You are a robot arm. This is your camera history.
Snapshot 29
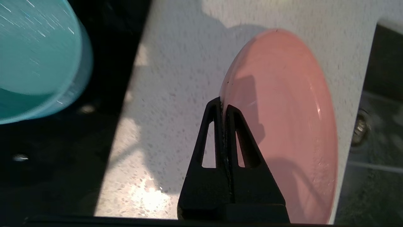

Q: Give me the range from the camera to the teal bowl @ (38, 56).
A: 183 mm
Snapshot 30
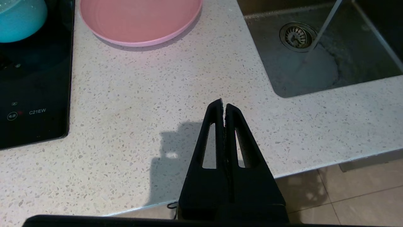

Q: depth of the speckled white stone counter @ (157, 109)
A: 282 mm
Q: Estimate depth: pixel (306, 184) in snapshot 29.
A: 208 mm
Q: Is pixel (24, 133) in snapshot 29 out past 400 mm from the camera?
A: No
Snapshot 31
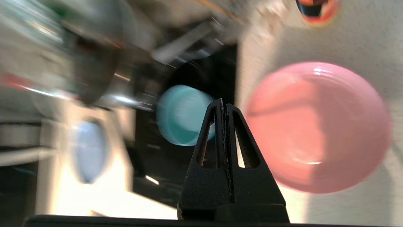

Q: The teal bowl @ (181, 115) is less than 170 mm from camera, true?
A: No
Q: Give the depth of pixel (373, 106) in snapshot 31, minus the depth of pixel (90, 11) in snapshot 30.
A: -53 mm
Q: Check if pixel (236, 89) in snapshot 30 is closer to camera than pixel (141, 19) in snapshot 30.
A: Yes
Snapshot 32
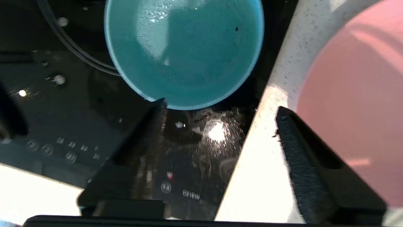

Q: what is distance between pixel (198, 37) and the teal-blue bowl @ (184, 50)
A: 18 mm
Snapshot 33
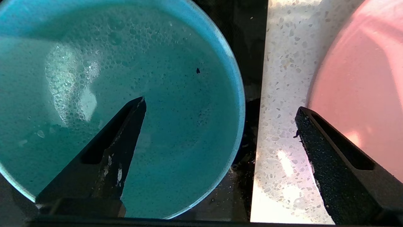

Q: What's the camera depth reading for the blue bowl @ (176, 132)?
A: 146 mm
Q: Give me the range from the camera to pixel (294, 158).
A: 151 mm
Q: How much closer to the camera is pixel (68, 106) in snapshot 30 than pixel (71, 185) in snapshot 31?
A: 378 mm
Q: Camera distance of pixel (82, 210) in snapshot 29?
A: 189 mm
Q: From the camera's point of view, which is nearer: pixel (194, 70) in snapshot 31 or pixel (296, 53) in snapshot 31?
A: Pixel (296, 53) in snapshot 31
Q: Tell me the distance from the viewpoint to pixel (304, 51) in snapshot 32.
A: 186 mm
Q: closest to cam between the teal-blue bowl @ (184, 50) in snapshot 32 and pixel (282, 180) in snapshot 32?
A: The teal-blue bowl @ (184, 50) in snapshot 32
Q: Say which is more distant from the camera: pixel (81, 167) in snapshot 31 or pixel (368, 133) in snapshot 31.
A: Pixel (81, 167) in snapshot 31
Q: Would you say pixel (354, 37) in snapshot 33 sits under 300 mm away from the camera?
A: Yes
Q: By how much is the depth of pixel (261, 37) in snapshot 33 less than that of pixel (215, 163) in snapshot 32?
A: 87 mm
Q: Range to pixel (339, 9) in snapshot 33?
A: 134 mm
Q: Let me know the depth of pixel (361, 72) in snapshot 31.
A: 292 mm
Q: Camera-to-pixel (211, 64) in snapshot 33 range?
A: 128 mm
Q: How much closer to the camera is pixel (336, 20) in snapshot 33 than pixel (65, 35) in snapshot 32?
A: 64 mm
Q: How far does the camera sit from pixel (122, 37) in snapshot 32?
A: 173 mm
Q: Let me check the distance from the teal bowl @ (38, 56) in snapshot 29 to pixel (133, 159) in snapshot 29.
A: 126 mm
